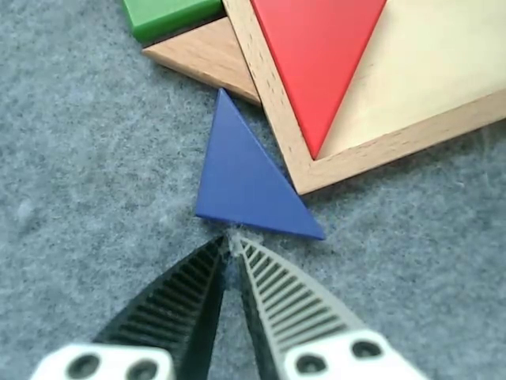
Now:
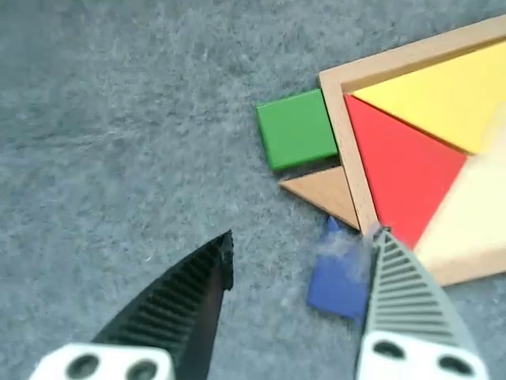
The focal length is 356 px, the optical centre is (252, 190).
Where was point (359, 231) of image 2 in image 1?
[260, 107]
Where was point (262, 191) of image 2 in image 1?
[129, 74]
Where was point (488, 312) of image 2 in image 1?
[454, 202]
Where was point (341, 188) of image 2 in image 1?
[229, 47]
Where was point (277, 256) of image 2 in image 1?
[156, 161]
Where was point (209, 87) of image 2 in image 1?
out of view
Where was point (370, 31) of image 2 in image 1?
out of view
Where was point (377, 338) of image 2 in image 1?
on the gripper
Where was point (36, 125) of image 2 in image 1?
out of view
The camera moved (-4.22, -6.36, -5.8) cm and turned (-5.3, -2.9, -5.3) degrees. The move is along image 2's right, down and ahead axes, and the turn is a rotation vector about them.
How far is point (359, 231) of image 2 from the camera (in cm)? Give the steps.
Match in image 1: (260, 107)
Lens distortion: small
With the camera's turn undone = (260, 107) rotated by (5.3, 2.9, 5.3) degrees = (288, 73)
Shift in y = 73 - 231 = -158 px
Pixels from centre = 73 - 190 = -117 px
Depth = (focal length * move down - pixels from centre * move ahead) / shift = (356 * (-6.36) - (-117) * (-5.8)) / (-158) = (-2264.16 - 678.6) / (-158) = -2942.76 / (-158) = 18.6 cm
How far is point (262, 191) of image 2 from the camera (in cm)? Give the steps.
Match in image 1: (129, 74)
Lens distortion: small
With the camera's turn undone = (129, 74) rotated by (5.3, 2.9, 5.3) degrees = (158, 28)
Shift in y = 28 - 191 = -163 px
Pixels from centre = 28 - 190 = -162 px
Depth = (focal length * move down - pixels from centre * move ahead) / shift = (356 * (-6.36) - (-162) * (-5.8)) / (-163) = (-2264.16 - 939.6) / (-163) = -3203.76 / (-163) = 19.7 cm
